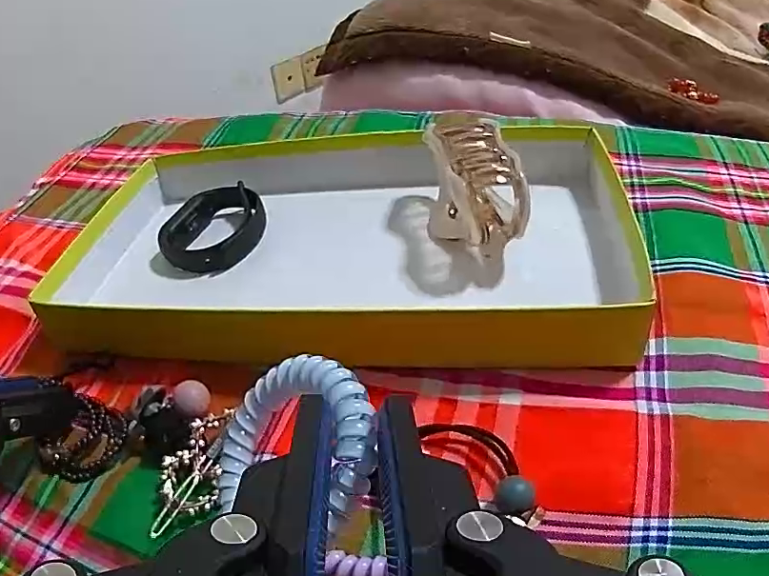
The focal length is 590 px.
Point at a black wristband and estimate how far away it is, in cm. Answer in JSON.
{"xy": [207, 206], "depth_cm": 34.0}
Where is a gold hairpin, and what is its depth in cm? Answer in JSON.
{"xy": [476, 167], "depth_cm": 25.8}
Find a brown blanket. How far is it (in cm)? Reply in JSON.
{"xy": [630, 21], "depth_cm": 56.3}
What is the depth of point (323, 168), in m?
0.350
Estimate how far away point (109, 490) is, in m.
0.203
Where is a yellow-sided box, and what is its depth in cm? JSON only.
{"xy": [350, 278], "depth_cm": 28.1}
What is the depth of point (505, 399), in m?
0.210
